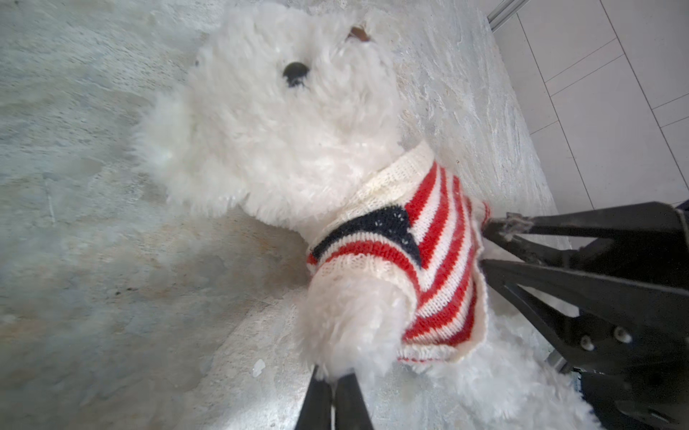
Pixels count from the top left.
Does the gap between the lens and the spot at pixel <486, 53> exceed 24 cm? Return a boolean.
True

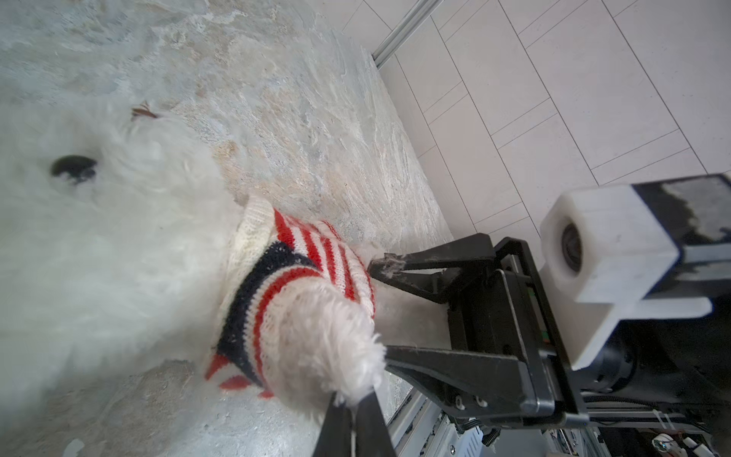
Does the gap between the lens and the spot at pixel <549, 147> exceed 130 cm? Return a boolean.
False

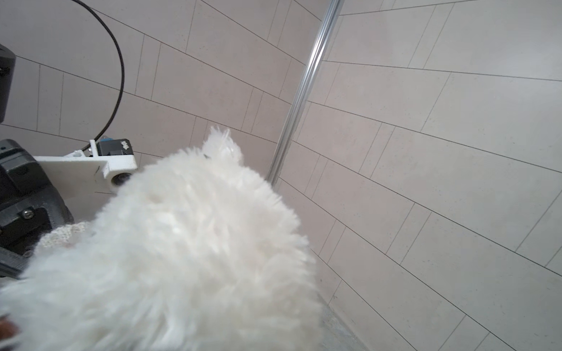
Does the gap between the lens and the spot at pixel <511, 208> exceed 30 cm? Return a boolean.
True

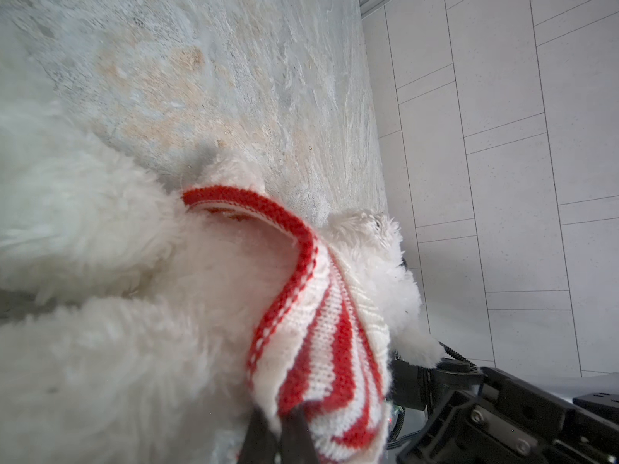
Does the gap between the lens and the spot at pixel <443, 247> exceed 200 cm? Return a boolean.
False

